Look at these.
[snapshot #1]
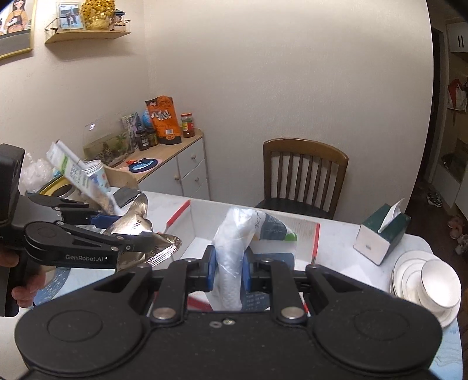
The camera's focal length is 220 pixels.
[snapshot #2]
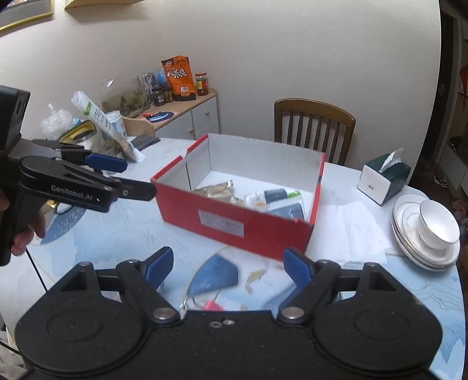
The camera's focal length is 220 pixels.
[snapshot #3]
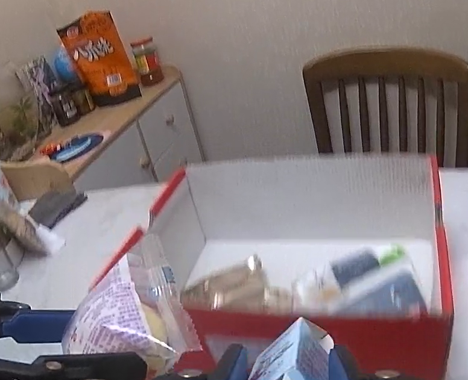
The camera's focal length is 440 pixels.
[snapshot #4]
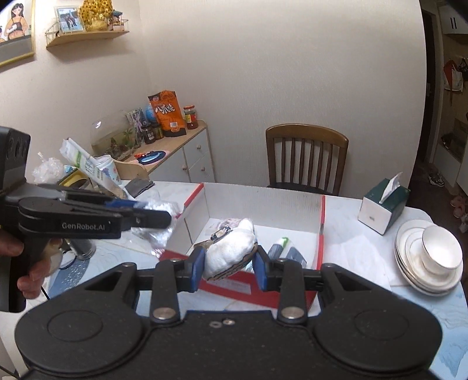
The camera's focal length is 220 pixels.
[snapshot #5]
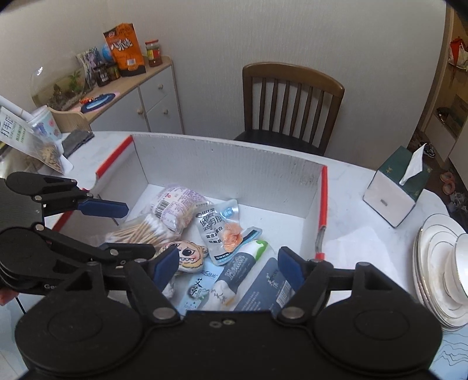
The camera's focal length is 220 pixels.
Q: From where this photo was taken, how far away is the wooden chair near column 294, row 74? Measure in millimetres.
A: 795
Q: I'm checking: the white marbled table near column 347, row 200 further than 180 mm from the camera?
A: Yes.
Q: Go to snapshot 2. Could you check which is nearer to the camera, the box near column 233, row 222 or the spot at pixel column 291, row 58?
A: box near column 233, row 222
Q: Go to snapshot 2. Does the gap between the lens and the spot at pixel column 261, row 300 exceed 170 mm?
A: Yes.
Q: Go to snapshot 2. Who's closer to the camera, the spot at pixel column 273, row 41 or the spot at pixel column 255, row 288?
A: spot at pixel column 255, row 288
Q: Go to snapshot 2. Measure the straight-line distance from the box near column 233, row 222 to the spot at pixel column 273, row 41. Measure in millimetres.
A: 1062
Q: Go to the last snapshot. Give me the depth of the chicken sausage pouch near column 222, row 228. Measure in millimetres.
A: 291
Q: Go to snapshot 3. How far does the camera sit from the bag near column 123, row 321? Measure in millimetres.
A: 194
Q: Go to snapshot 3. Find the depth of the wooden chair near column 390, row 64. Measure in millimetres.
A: 1085
